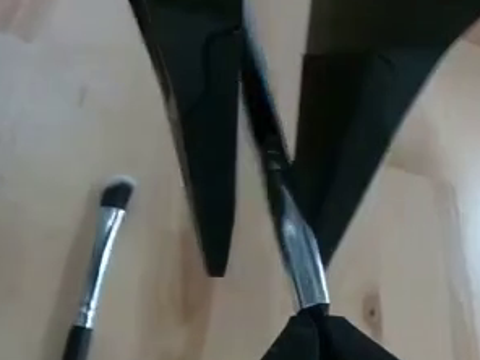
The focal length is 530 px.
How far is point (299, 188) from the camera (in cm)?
12.3
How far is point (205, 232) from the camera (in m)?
0.111
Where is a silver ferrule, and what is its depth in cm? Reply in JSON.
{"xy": [112, 214], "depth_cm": 17.0}
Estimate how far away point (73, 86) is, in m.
0.185
